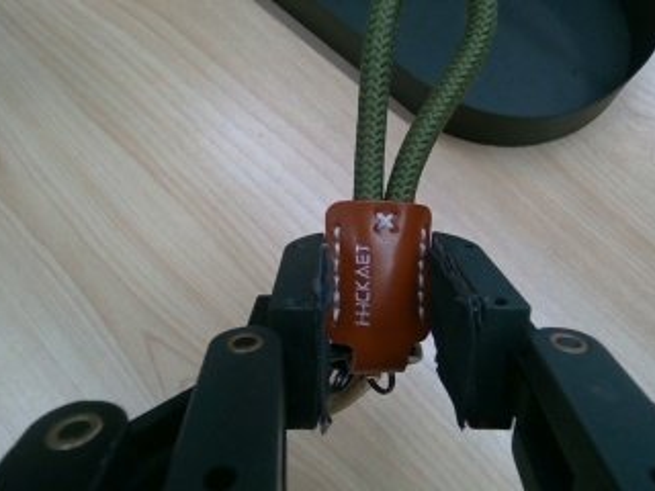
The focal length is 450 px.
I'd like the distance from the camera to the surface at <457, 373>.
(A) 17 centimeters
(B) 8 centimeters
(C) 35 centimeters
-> (B)
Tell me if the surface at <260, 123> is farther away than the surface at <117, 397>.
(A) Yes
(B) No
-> (A)
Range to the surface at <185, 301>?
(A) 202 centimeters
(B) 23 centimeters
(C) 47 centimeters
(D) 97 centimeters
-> (B)
